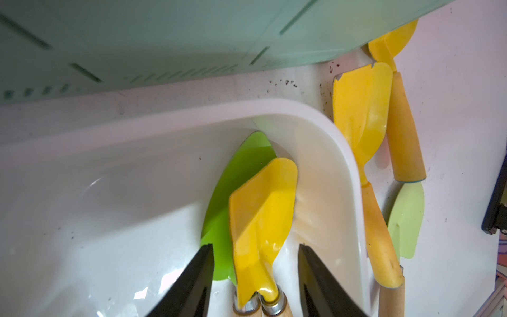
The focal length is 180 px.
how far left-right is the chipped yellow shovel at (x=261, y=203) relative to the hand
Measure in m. Right by 0.004m
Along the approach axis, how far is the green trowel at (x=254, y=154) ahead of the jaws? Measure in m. 0.043m
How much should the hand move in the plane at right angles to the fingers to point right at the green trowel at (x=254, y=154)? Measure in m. Left by 0.000m; up by 0.036m
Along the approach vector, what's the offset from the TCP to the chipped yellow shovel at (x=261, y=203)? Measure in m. 0.025m
